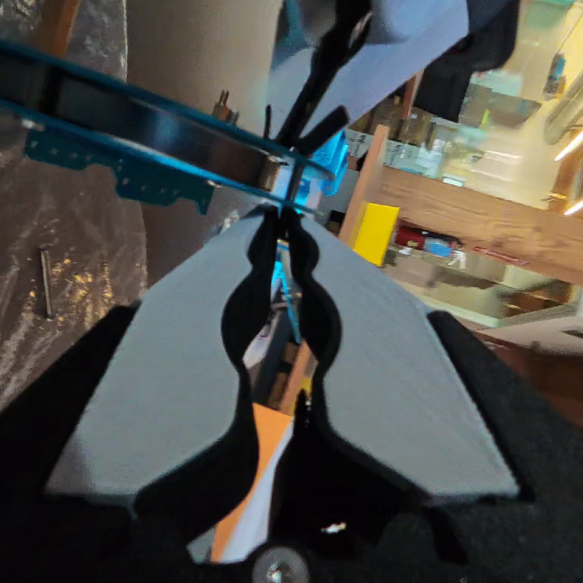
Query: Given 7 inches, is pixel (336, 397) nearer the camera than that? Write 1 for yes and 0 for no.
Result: 1
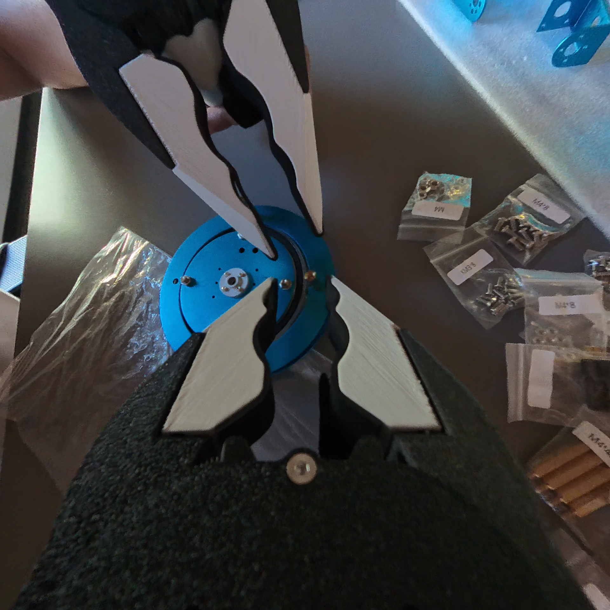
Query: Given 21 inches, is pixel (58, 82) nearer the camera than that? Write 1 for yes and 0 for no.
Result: 1
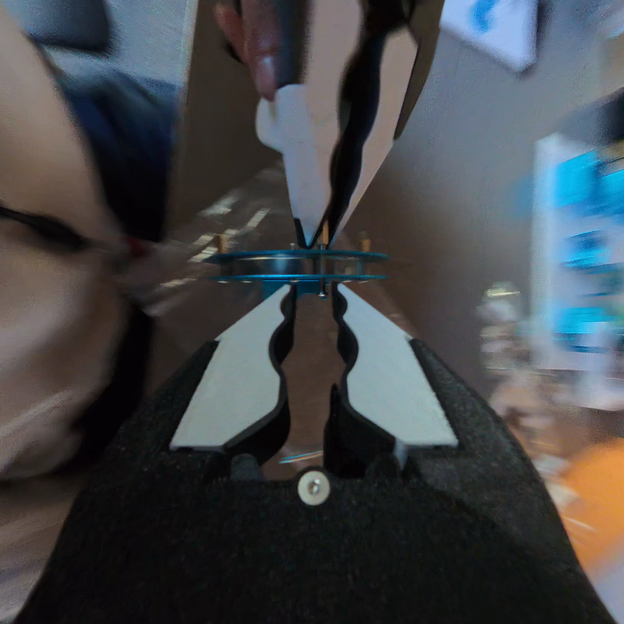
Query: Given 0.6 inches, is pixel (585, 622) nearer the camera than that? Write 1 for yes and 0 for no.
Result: 0
